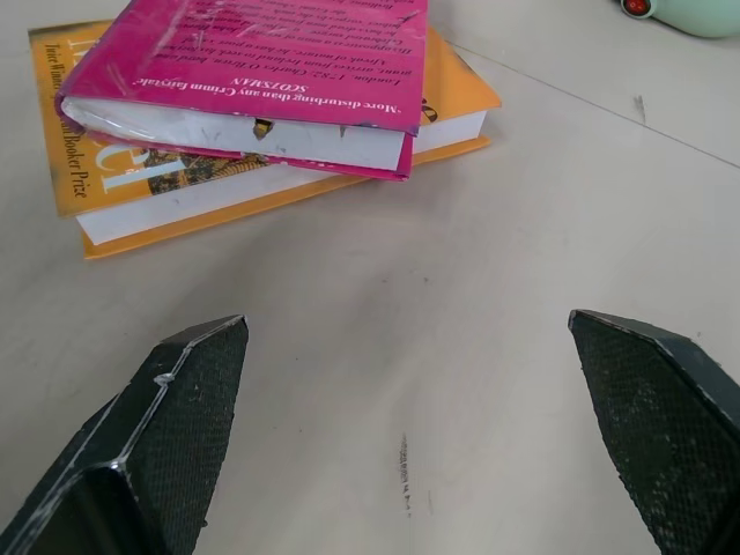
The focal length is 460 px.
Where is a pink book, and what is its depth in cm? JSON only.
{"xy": [294, 81], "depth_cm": 20.7}
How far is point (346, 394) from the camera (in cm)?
18.5
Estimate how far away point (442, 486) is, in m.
0.168
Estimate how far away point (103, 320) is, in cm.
19.6
